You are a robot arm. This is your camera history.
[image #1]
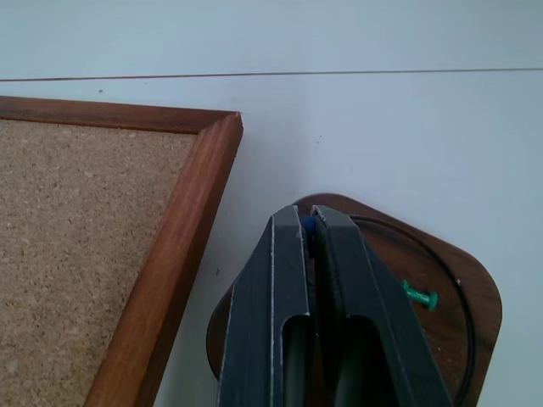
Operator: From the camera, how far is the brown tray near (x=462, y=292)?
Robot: 11.9 cm.
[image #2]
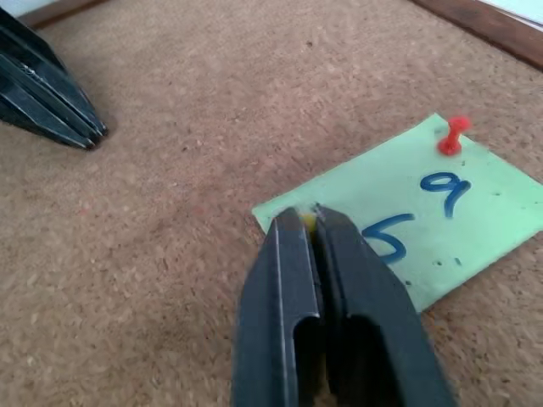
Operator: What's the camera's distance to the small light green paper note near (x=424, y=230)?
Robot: 10.1 cm.
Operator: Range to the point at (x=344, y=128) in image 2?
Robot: 12.7 cm.
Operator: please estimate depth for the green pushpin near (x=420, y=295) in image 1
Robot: 11.9 cm.
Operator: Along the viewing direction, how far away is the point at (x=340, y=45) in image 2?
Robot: 15.3 cm.
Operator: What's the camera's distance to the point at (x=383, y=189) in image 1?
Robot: 15.8 cm.
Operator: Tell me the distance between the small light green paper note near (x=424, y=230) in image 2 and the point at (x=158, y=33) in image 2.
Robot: 16.3 cm.
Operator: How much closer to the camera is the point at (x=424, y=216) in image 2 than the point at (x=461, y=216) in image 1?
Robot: 4.2 cm.
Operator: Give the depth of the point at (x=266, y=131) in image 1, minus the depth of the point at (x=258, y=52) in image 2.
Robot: 2.9 cm.
